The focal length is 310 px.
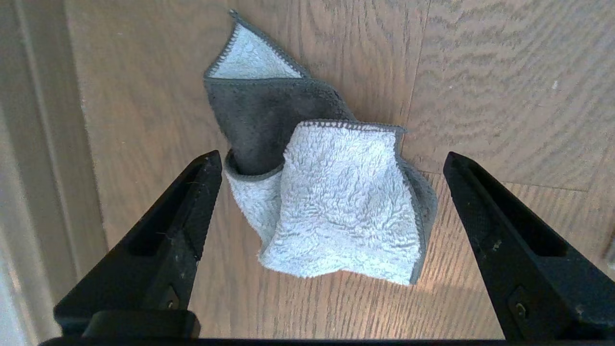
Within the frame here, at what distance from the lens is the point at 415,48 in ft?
0.59

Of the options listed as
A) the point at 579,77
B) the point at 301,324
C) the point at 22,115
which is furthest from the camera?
the point at 301,324

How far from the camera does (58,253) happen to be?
234 millimetres

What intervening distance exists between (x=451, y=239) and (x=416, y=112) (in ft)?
0.33

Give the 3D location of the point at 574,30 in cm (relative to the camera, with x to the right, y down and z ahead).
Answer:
(14.4, -8.0, 16.7)

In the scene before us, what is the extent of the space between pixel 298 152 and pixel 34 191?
186 millimetres

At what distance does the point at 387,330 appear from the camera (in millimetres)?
271

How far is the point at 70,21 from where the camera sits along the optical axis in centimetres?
20.1

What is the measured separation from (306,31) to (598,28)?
0.16m

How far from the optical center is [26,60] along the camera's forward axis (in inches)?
7.53

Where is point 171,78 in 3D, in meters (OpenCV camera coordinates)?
(-0.089, -0.067, 0.207)

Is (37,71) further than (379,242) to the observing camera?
Yes

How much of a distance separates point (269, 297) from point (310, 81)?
183 millimetres

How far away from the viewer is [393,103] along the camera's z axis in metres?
0.20

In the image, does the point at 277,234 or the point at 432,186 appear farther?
the point at 432,186

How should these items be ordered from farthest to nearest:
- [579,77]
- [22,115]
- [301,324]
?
[301,324] → [22,115] → [579,77]

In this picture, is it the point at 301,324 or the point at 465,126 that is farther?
the point at 301,324

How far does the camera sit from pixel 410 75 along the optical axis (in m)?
0.19

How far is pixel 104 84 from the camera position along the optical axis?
0.702 feet

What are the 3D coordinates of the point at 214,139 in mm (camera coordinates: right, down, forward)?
(-65, -28, 220)

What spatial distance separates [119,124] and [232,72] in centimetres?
9.7

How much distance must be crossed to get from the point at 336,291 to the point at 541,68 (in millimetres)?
209

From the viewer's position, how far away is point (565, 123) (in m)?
0.18
